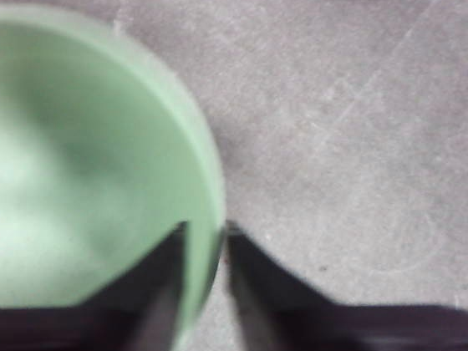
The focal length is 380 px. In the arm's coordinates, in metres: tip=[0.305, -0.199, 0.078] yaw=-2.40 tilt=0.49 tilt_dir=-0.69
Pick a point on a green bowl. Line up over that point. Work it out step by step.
Green bowl: at (43, 165)
Spot straight below the gripper: (210, 230)
Gap right in the picture: about -0.086 m
Gap up in the picture: about 0.031 m
Picture right, in the arm's axes = (cos(yaw), sin(yaw)) = (cos(-2.40), sin(-2.40)) = (-0.737, -0.675)
Picture up, in the arm's axes = (-sin(yaw), cos(yaw)) = (0.675, -0.737)
Move = gap right * picture right + gap up * picture up = -0.086 * (-0.737, -0.675) + 0.031 * (0.675, -0.737) = (0.084, 0.035) m
New position = tip + move = (0.305, -0.199) + (0.084, 0.035) = (0.389, -0.164) m
Length of the move = sqrt(0.084^2 + 0.035^2) = 0.091 m
Already lined up (within 0.02 m)? 0.091 >= 0.02, so no
